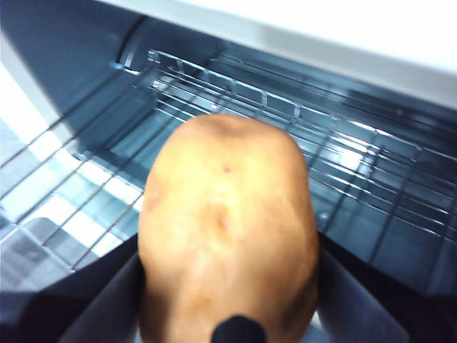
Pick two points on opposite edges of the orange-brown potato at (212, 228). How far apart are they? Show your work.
Real size ≈ 5.2 cm
Edge pixels: (139, 228), (315, 228)
Apparent size = 315 - 139 = 176 px
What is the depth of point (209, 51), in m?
0.32
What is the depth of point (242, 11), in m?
0.10
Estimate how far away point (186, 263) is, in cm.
8.2
